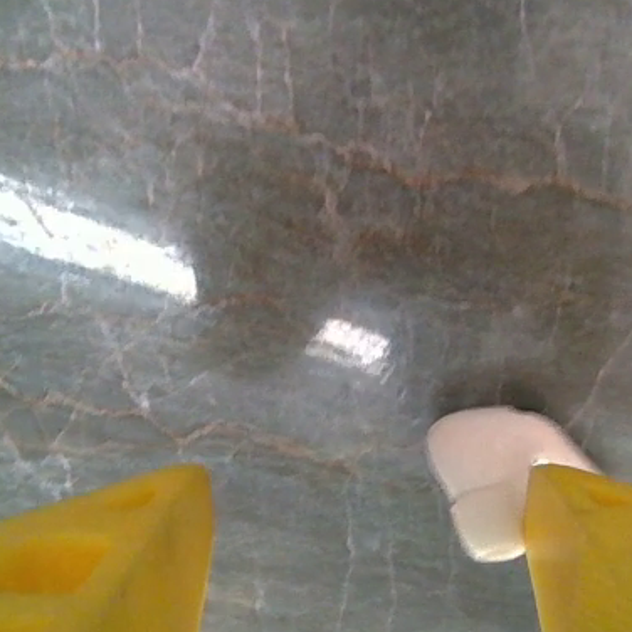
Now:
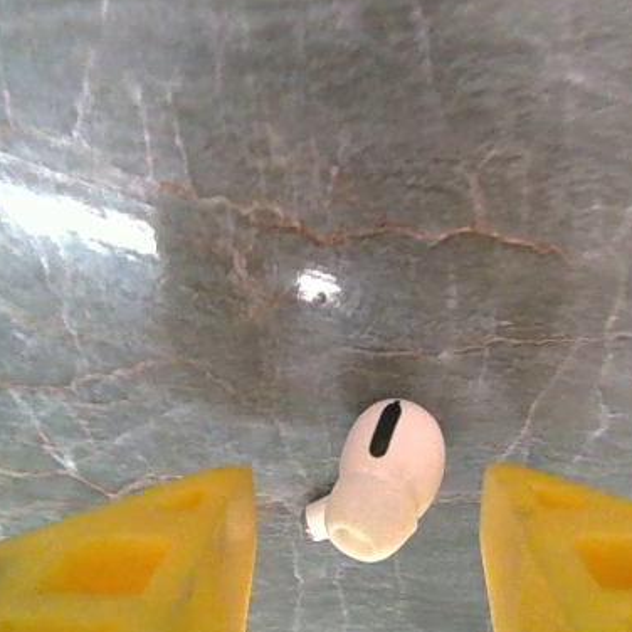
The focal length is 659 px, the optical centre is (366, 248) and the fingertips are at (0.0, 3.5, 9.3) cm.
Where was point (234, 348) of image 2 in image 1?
[315, 290]
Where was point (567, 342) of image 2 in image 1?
out of view
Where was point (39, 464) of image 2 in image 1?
[116, 402]
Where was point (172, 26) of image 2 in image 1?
out of view
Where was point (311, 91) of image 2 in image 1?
[414, 36]
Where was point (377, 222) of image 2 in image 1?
[463, 168]
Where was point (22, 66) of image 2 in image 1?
[157, 1]
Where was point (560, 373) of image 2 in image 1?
[630, 339]
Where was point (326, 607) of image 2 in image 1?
[376, 585]
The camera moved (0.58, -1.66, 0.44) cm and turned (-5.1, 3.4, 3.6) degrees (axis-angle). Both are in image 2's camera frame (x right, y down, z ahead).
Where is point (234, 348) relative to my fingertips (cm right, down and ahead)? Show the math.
Same point in image 1: (315, 290)
Lens distortion: small
Without the rotation = (315, 290) rotated by (5.1, -3.4, -3.6) degrees = (276, 236)
Parallax in y = 236 - 348 = -112 px
Pixels from centre = 236 - 248 = -12 px
Depth = (focal length · move down - pixels from centre · move ahead) / parallax = (659 · (-1.66) - (-12) · 0.44) / (-112) = (-1093.94 - (-5.28)) / (-112) = -1088.66 / (-112) = 9.7 cm
Right of the camera = (x - centre x) · depth / focal length = (234 - 366) · 9.7 / 659 = -1.9 cm
Down from the camera = (y - centre y) · depth / focal length = (348 - 248) · 9.7 / 659 = 1.5 cm
Offset = (right, down, depth) - fingertips = (-1.9, 1.5, 9.7) - (0.0, 3.5, 9.3) = (-1.9, -2.0, 0.4) cm
Between the fingers? maybe
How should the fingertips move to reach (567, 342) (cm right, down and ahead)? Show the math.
Same point in image 1: out of view, so can't triangulate
Estimated depth ≈ 9.7 cm
Right of the camera = (x - centre x) · depth / focal length = (567 - 366) · 9.7 / 659 = 3.0 cm
Down from the camera = (y - centre y) · depth / focal length = (342 - 248) · 9.7 / 659 = 1.4 cm
Offset = (right, down, depth) - fingertips = (3.0, 1.4, 9.7) - (0.0, 3.5, 9.3) = (3.0, -2.1, 0.4) cm
Between the fingers? maybe
